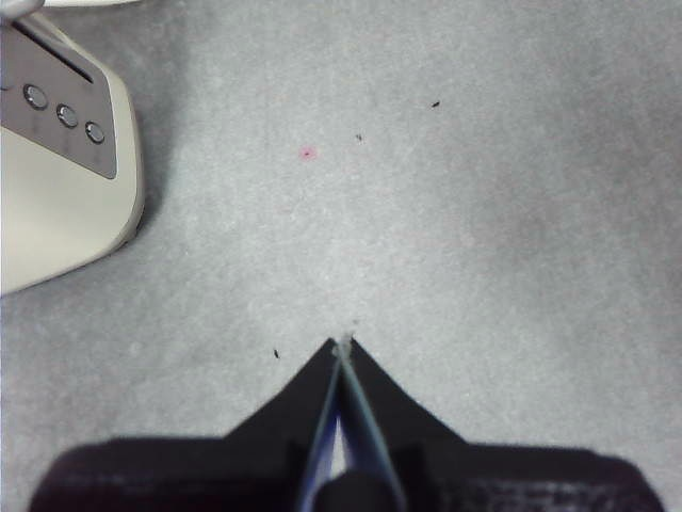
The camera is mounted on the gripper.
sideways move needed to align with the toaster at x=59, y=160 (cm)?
Left 15.7 centimetres
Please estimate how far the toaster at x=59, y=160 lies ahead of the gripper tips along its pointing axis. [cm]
Approx. 14.7 centimetres
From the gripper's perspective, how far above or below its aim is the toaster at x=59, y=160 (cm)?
Up 2.5 centimetres
